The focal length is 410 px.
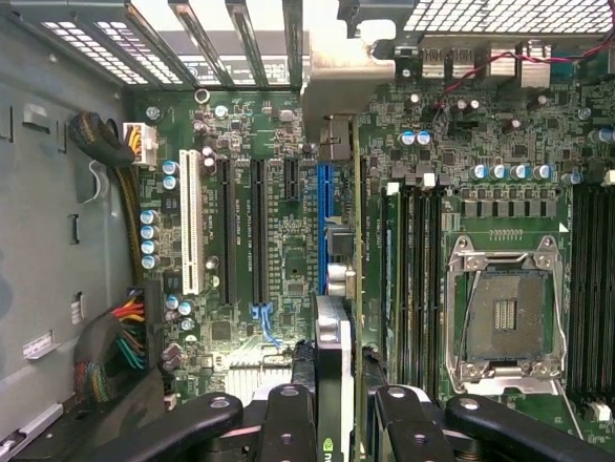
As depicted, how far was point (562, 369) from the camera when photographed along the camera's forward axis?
259 mm

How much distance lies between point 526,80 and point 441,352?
0.560 feet

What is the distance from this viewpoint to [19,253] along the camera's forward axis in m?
0.16

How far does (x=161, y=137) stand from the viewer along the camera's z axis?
0.838 feet

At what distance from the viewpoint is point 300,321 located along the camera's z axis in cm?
26.3

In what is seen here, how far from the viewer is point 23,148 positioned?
0.17m

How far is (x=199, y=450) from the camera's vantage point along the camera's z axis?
91mm

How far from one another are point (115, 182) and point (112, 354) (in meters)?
0.10

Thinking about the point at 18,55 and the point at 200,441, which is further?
the point at 18,55

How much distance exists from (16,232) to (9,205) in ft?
0.04

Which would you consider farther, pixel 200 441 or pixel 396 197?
pixel 396 197

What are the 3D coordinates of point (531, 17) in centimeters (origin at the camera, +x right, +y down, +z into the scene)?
(11.0, -10.5, 19.9)

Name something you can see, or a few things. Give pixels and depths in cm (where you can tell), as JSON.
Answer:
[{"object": "gpu", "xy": [336, 328]}, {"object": "motherboard", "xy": [264, 239], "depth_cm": 25.2}, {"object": "bare CPU socket", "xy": [502, 312], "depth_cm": 26.3}]

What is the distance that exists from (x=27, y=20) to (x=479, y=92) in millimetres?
234

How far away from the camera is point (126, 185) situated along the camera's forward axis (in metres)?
0.25

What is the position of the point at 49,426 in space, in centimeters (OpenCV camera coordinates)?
(-10.7, 8.1, 17.1)

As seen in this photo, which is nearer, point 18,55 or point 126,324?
point 18,55

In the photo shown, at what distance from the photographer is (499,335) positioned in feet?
0.86
